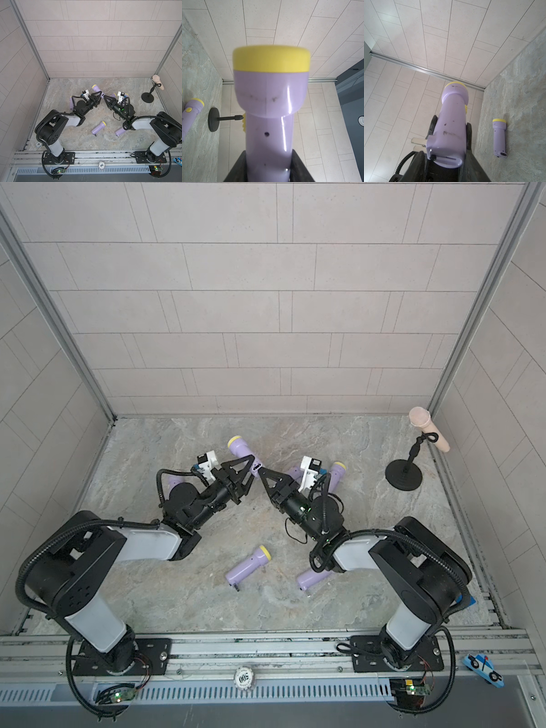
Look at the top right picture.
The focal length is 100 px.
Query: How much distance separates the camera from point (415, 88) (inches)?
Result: 30.1 inches or so.
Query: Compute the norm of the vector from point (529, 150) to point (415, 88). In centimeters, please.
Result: I get 71.4 centimeters.
